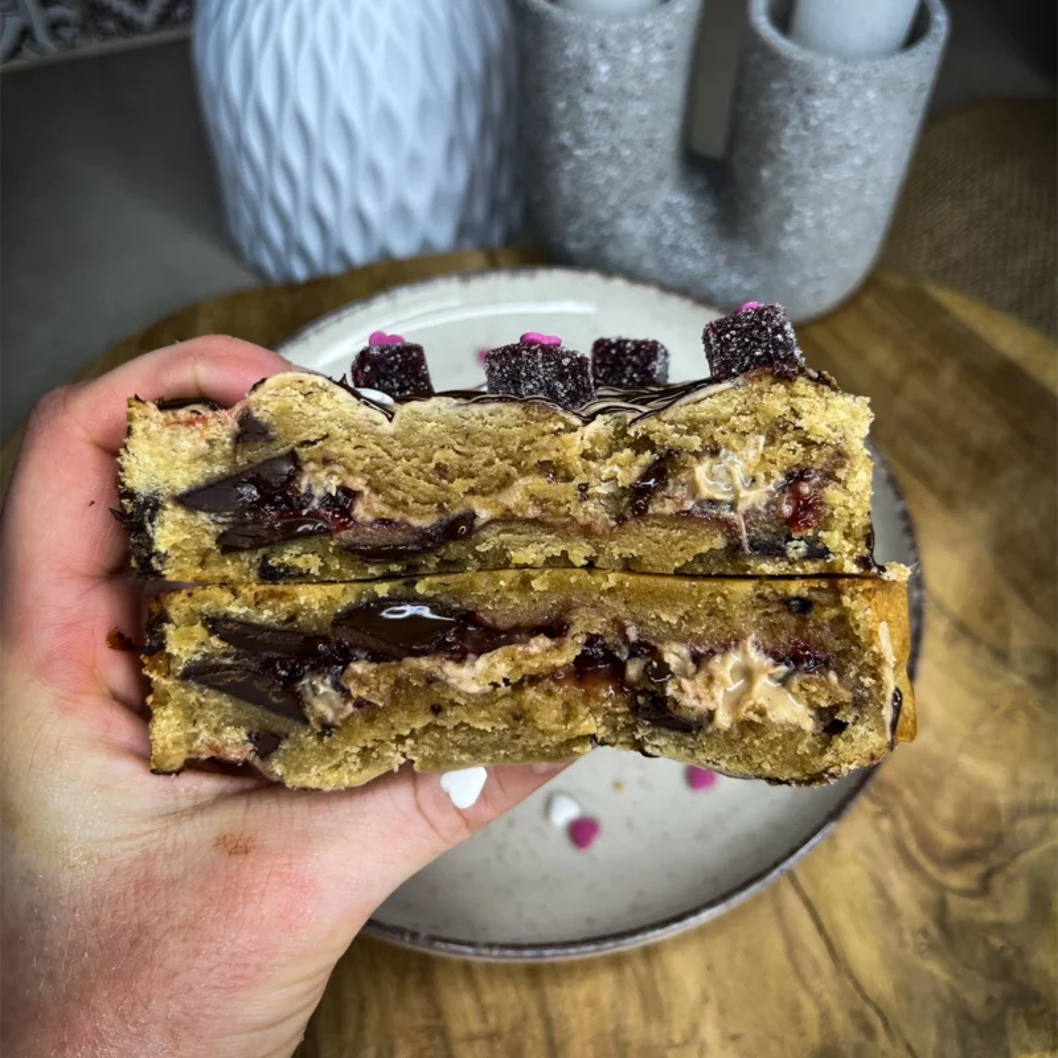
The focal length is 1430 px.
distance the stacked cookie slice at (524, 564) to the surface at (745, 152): 13.3 cm.
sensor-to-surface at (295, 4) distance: 29.4 cm.
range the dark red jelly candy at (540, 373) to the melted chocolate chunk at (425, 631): 4.1 cm.
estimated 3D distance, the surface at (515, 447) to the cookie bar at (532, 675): 3.2 cm.
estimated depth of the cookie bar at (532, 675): 20.3 cm.
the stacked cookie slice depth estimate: 20.7 cm.
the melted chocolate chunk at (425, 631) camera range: 20.3 cm.
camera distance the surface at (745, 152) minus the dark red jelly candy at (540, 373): 9.1 cm.
